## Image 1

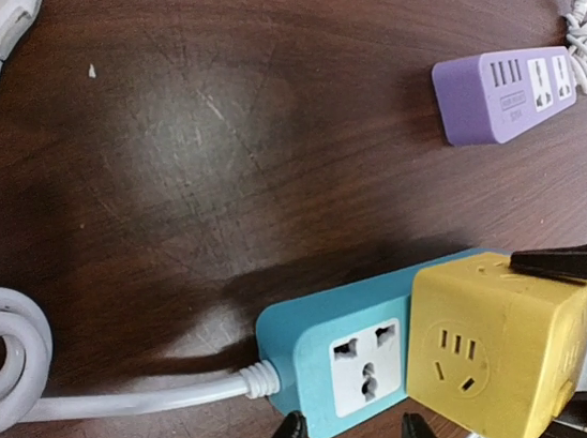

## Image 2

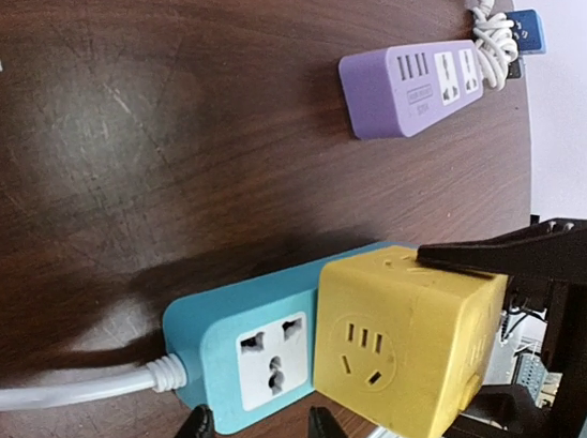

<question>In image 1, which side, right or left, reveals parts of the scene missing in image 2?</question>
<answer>left</answer>
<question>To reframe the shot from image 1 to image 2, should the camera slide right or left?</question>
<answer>right</answer>
